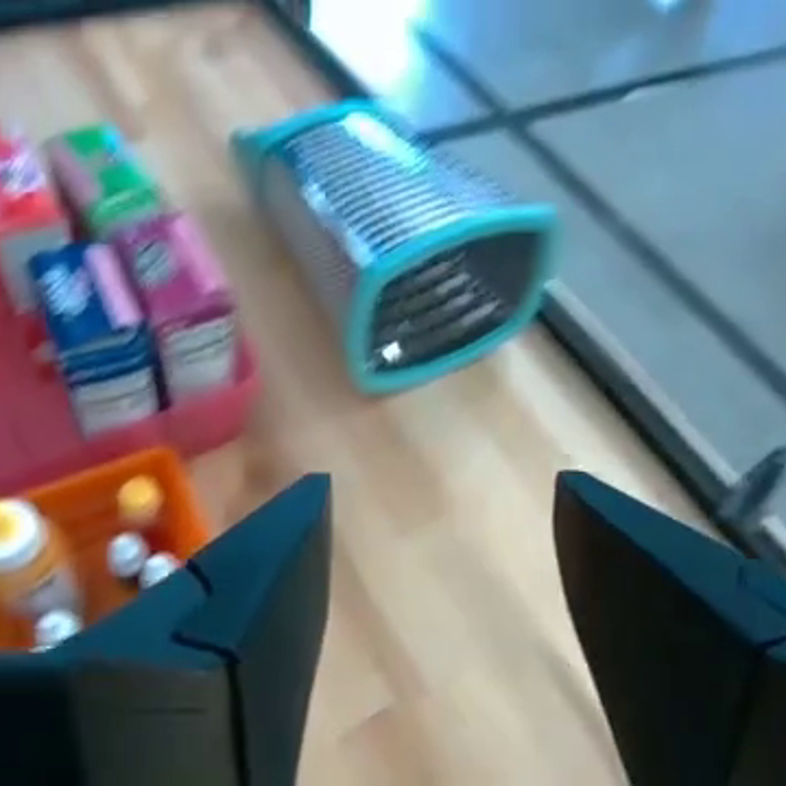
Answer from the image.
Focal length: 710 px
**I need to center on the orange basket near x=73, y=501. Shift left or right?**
left

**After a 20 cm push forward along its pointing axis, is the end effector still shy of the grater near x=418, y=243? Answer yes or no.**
yes

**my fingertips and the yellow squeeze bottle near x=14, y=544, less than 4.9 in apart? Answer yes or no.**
no

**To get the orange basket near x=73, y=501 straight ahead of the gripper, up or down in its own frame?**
down

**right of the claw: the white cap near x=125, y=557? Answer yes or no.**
no

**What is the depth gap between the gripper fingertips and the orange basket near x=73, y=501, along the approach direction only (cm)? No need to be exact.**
22 cm

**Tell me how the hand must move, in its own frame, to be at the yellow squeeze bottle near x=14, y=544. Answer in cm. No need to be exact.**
left by 17 cm, down by 11 cm, forward by 16 cm

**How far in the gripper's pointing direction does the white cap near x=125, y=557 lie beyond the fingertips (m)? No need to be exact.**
0.20 m

